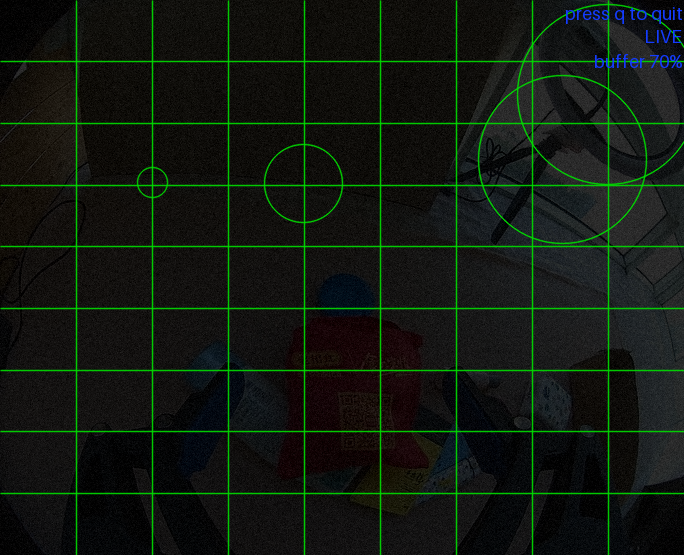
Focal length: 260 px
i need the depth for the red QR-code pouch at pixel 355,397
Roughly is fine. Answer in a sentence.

The z-distance from the camera to the red QR-code pouch at pixel 355,397 is 143 mm.

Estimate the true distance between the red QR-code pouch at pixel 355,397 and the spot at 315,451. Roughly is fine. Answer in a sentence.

The Euclidean distance from the red QR-code pouch at pixel 355,397 to the spot at 315,451 measures 39 mm.

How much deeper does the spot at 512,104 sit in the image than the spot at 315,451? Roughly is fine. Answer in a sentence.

The depth of the spot at 512,104 exceeds that of the spot at 315,451 by 163 mm.

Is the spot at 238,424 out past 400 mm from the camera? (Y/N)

N

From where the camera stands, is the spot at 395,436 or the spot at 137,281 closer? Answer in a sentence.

From the camera's viewpoint, the closer of the spot at 395,436 and the spot at 137,281 is the spot at 395,436.

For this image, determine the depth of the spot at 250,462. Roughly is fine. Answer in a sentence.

Looking through the camera, the spot at 250,462 is about 156 mm away.

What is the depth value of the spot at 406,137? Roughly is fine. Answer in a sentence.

Looking through the camera, the spot at 406,137 is about 262 mm away.

